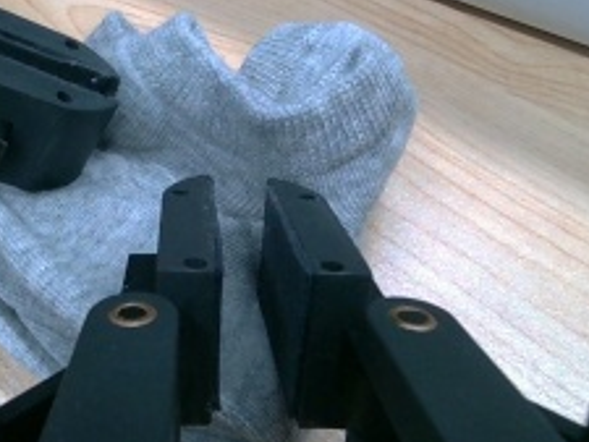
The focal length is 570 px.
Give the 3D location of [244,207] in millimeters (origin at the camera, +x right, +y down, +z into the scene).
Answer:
(-9, -2, 104)

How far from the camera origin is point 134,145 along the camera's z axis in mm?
106

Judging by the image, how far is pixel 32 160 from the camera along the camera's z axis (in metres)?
0.092

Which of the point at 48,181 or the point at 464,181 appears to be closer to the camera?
the point at 48,181

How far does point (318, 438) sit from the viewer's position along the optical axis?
0.101 metres

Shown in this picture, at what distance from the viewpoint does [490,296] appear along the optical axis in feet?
0.404

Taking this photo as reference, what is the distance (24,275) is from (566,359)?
10.0 centimetres

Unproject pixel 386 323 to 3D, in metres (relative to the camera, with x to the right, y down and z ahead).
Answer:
(0.010, 0.012, 0.068)

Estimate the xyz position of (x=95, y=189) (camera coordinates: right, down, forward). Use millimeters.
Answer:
(-37, -6, 101)

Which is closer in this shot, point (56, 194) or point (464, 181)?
point (56, 194)

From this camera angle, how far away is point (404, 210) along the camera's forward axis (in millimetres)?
133

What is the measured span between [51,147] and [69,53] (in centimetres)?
1.9

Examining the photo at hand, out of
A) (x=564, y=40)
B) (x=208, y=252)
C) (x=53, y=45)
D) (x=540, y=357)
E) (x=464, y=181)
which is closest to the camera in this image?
(x=208, y=252)

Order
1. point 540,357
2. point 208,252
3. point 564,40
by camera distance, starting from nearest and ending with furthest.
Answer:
point 208,252
point 540,357
point 564,40

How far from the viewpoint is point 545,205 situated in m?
0.136

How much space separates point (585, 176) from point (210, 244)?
3.93 inches

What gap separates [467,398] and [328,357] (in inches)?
0.82

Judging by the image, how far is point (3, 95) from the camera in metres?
0.084

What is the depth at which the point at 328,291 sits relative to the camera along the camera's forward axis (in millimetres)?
72

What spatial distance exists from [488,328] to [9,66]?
3.97 inches

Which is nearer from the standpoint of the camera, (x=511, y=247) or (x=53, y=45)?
(x=53, y=45)

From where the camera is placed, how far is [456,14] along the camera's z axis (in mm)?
168

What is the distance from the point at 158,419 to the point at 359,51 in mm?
71
